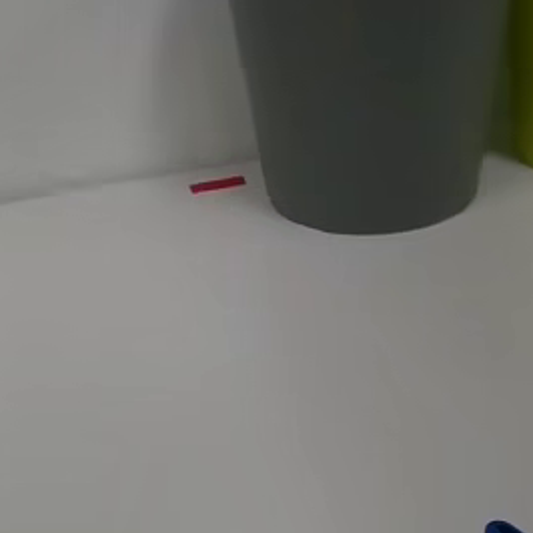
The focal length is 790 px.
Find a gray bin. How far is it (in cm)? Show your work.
Position in the image: (369, 19)
Opposite edges: (242, 57), (505, 13)
Size in pixels = √((505 − 242)² + (57 − 13)²) = 267 px
True size ≈ 16.6 cm
Depth = focal length × true size / size in pixels = 790 × 16.6 / 267 = 49.1 cm
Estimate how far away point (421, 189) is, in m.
0.522
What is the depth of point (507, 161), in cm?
62.2
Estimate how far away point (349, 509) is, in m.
0.330
